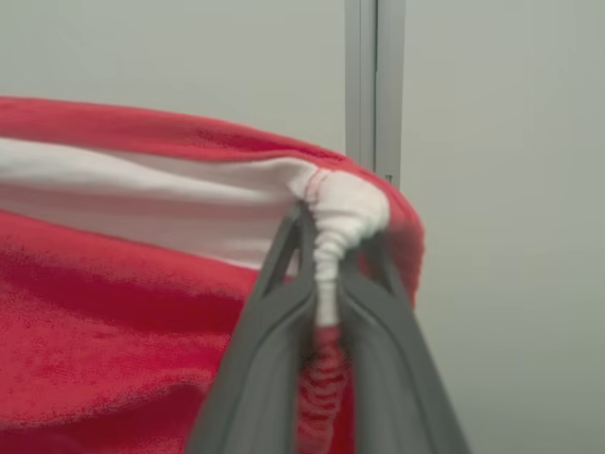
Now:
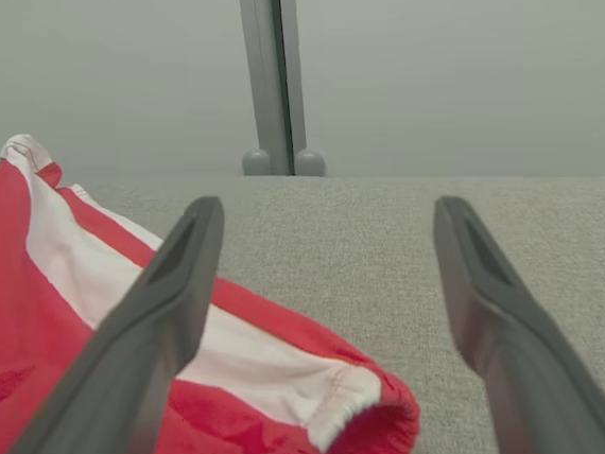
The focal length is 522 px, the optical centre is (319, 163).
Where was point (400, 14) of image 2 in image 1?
[502, 249]
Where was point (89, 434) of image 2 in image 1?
on the gripper
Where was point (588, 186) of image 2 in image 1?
out of view
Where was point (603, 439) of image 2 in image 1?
on the gripper
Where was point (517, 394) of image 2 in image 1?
on the gripper
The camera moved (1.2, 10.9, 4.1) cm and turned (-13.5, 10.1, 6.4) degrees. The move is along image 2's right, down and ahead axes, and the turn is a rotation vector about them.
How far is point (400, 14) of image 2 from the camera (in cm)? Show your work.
Same point in image 1: (502, 249)
Lens distortion: small
With the camera's turn undone = (502, 249) rotated by (13.5, -10.1, -6.4) degrees = (404, 109)
Disparity in y = 109 - 14 = 95 px
Pixels from centre = 109 - 163 = -54 px
Depth = (focal length · move down - pixels from centre · move ahead) / disparity = (522 · 10.9 - (-54) · 4.1) / 95 = (5689.8 - (-221.4)) / 95 = 5911.2 / 95 = 62.2 cm
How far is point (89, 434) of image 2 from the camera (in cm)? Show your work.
Same point in image 1: it moves with the camera, so can't triangulate
Estimated depth ≈ 6.0 cm
